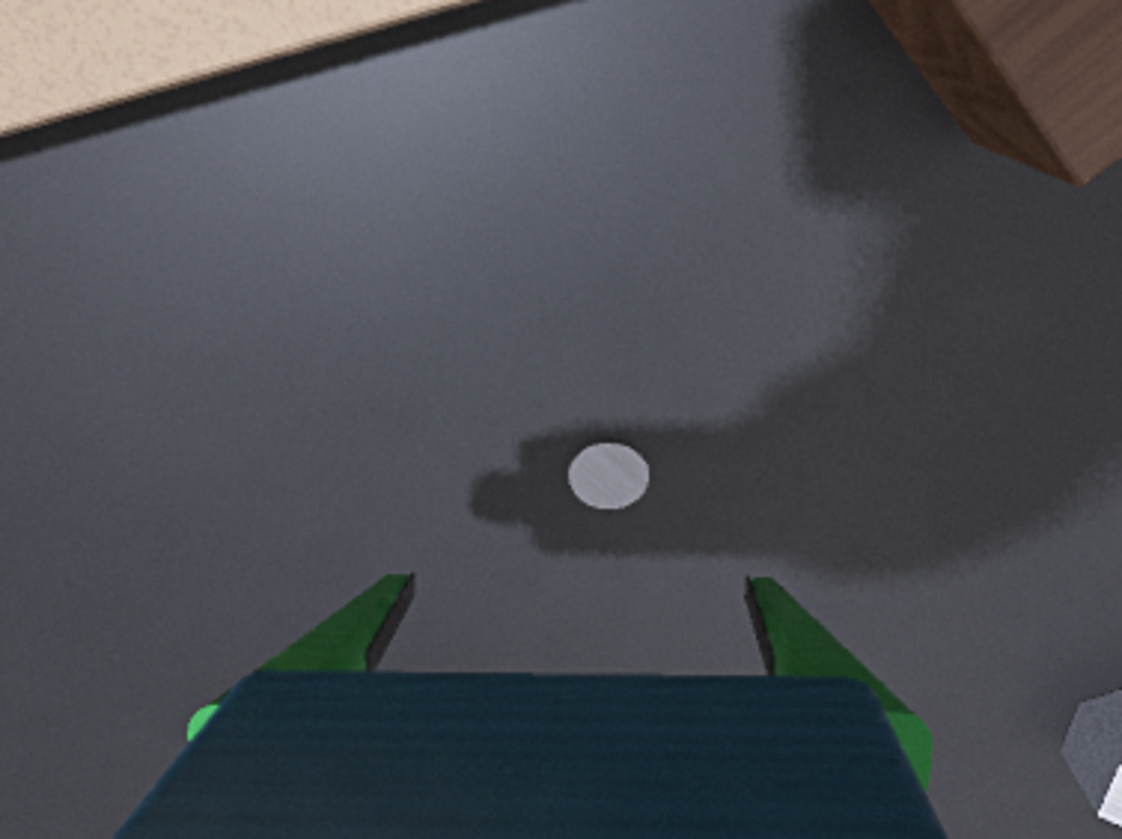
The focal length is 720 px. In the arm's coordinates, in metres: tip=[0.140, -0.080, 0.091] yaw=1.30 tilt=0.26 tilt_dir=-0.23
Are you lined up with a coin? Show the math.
Coin: at (608, 474)
Going straight down, the gripper lands at: (586, 492)
Gap right in the image: about 0.006 m
Gap up in the image: about 0.006 m
Image right, in the arm's axes = (cos(yaw), sin(yaw)) = (cos(1.30), sin(1.30)) = (0.267, 0.964)
Image up, in the arm's axes = (-sin(yaw), cos(yaw)) = (-0.964, 0.267)
Move = gap right * image right + gap up * image up = 0.006 * (0.267, 0.964) + 0.006 * (-0.964, 0.267) = (-0.004, 0.007) m
Goal = tip + move = (0.140, -0.080) + (-0.004, 0.007) = (0.136, -0.073) m
Distance to move = sqrt((-0.004)^2 + 0.007^2) = 0.008 m
Lined up (within 0.02 m)? 0.008 < 0.02, so yes
